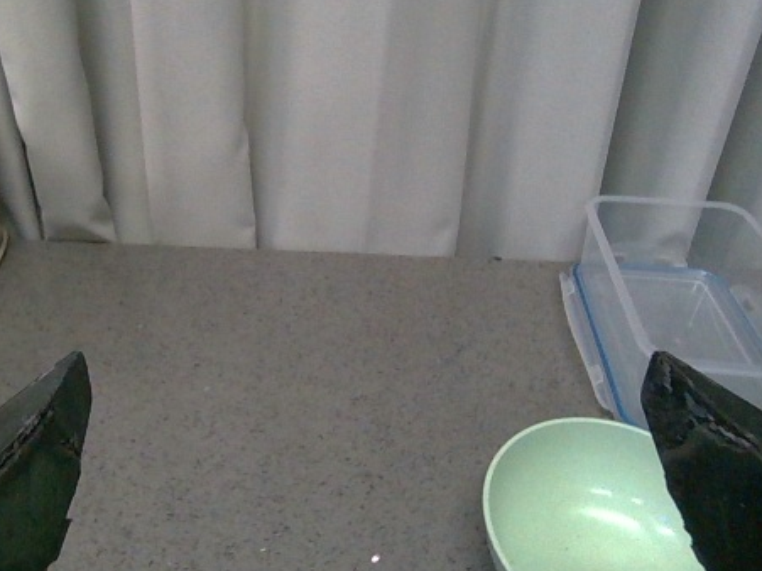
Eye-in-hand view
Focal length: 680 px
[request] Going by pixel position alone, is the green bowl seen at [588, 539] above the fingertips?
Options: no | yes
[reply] no
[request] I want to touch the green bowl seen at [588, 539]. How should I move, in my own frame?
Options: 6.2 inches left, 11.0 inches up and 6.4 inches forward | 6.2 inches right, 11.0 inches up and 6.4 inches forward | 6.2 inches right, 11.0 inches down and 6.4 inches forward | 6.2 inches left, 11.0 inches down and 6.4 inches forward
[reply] 6.2 inches right, 11.0 inches down and 6.4 inches forward
